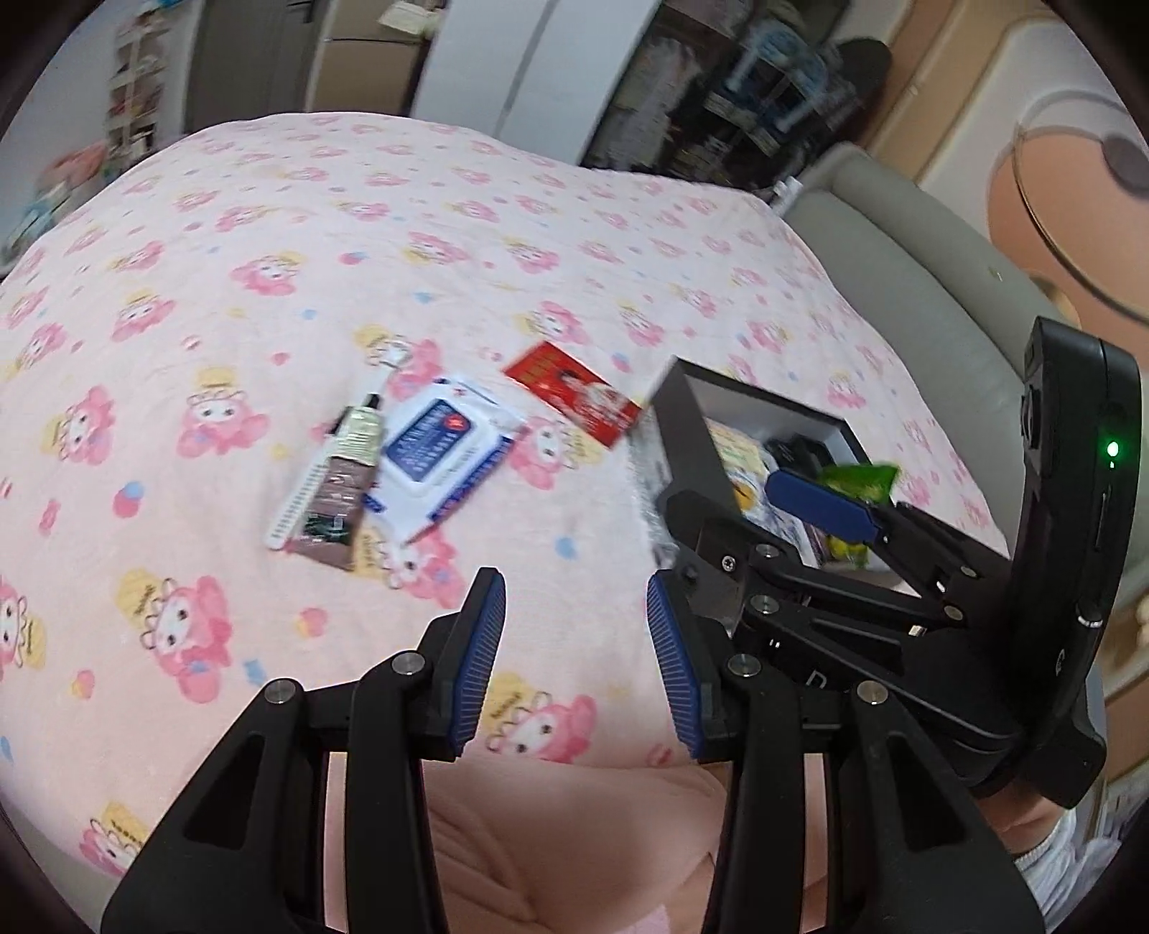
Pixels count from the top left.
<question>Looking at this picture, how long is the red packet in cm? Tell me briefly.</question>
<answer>Estimated 14.1 cm.</answer>
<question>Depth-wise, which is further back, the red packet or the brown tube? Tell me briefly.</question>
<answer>the red packet</answer>
